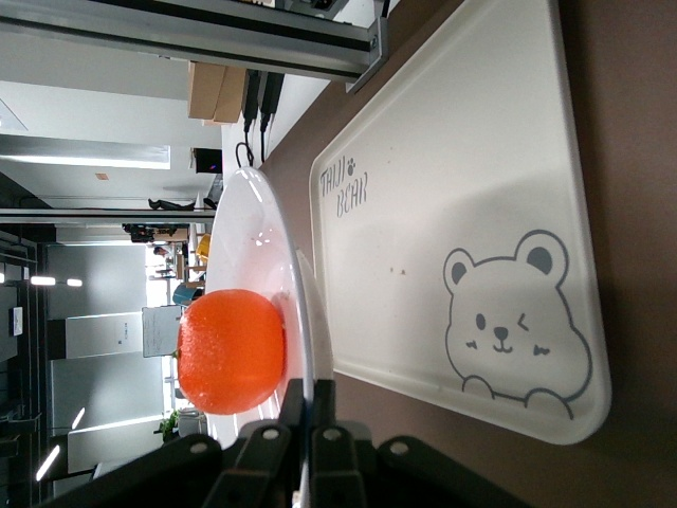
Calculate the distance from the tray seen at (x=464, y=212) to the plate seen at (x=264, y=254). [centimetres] 13.9 centimetres.
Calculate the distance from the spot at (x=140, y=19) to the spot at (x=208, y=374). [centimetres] 28.0 centimetres.
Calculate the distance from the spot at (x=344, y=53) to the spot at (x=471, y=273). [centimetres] 24.5 centimetres.
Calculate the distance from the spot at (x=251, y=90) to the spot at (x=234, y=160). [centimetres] 39.0 centimetres.
